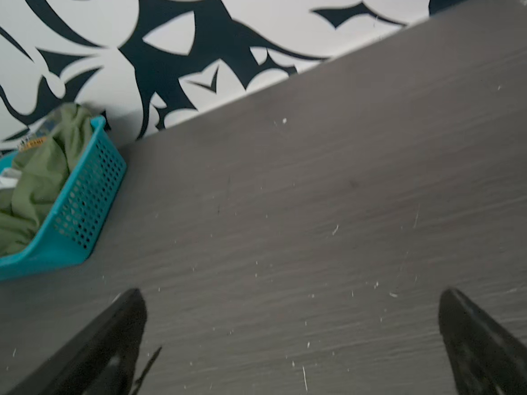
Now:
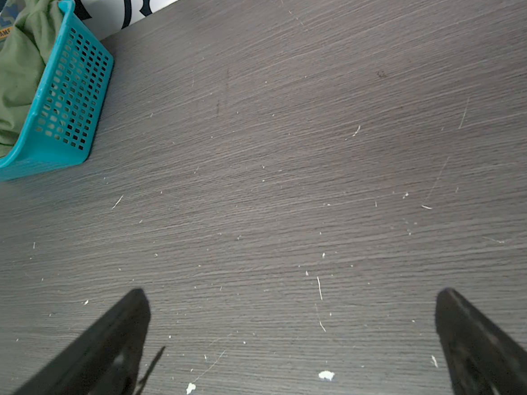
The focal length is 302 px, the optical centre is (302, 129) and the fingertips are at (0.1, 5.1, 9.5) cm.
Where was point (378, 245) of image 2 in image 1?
[355, 332]
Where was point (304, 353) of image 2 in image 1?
out of view
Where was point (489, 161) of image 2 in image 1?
[438, 253]
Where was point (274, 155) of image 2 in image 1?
[265, 252]
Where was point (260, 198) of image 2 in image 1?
[252, 292]
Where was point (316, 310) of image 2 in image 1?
out of view
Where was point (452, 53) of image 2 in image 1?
[404, 168]
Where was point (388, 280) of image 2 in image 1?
[364, 365]
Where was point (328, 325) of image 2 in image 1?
out of view
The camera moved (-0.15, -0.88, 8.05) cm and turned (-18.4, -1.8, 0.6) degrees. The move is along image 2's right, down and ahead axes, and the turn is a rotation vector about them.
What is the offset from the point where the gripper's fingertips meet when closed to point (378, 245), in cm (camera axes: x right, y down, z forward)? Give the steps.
Match in image 1: (355, 332)
Lens distortion: small, but non-square pixels can throw off triangulation
Depth by eye ≈ 25.0 cm
Right of the camera ≈ 6.3 cm
Down from the camera ≈ 9.0 cm
From the fingertips = (right, down, depth) - fingertips = (6.3, 9.0, 25.0) - (0.1, 5.1, 9.5) = (6.2, 3.9, 15.5) cm
Would the fingertips close on that exact spot? no
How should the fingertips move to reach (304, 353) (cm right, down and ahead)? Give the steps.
Match in image 1: out of view, so can't triangulate
Depth by eye ≈ 24.8 cm
Right of the camera ≈ 0.2 cm
Down from the camera ≈ 17.2 cm
From the fingertips = (right, down, depth) - fingertips = (0.2, 17.2, 24.8) - (0.1, 5.1, 9.5) = (0.1, 12.1, 15.3) cm
Would the fingertips close on that exact spot? no
